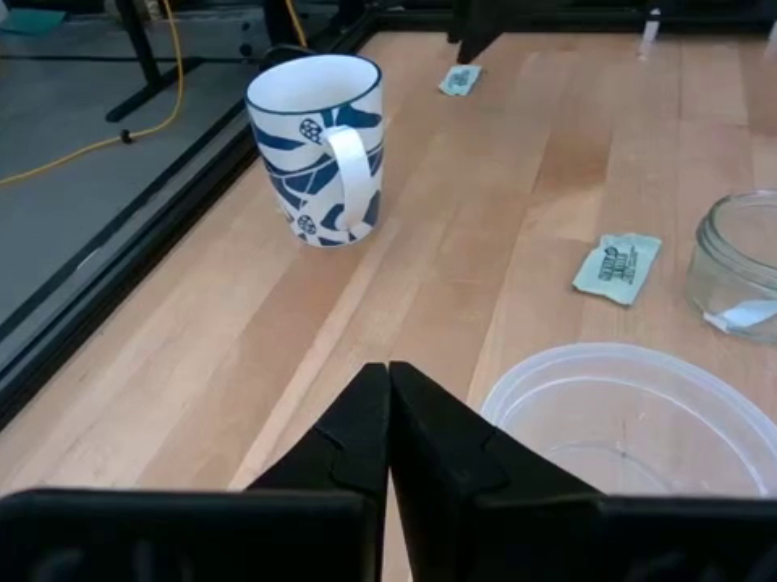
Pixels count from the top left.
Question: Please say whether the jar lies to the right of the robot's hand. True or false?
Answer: true

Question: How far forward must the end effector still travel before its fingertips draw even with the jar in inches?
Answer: 6 inches

